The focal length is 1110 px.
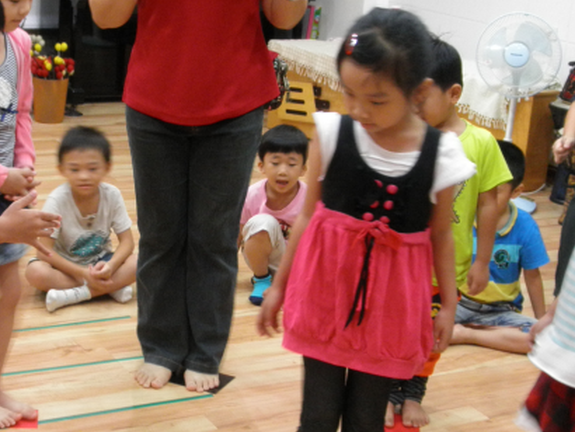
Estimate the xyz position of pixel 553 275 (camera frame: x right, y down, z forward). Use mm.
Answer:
(1014, 229, 4372)

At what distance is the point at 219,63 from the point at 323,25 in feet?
15.7

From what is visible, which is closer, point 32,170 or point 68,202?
point 32,170

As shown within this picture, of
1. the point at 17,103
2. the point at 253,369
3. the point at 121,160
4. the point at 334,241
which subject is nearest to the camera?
the point at 334,241

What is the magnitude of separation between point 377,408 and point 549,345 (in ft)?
1.20

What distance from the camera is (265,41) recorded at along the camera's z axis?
290 cm

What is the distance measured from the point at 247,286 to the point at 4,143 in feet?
5.07

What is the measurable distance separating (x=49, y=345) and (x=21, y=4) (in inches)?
48.7

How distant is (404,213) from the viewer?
7.00 feet

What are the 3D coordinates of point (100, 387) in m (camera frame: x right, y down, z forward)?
(-0.52, 0.48, 3.06)

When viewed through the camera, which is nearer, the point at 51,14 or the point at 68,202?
the point at 68,202

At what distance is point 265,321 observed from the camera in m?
2.22

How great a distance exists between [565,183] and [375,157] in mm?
3368

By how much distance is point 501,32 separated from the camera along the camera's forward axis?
512 cm

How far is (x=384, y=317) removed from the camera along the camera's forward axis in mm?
2154

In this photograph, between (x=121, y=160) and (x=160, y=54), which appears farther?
(x=121, y=160)

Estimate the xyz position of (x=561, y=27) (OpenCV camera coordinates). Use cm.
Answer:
(136, -94, 570)

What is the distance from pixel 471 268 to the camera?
3.02m

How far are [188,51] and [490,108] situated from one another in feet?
9.52

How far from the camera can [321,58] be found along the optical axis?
19.0ft

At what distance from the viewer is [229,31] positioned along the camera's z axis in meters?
2.76

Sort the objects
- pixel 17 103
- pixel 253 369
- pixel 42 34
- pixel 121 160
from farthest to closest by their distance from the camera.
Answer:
pixel 42 34 > pixel 121 160 > pixel 253 369 > pixel 17 103

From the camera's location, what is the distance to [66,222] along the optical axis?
11.8 feet
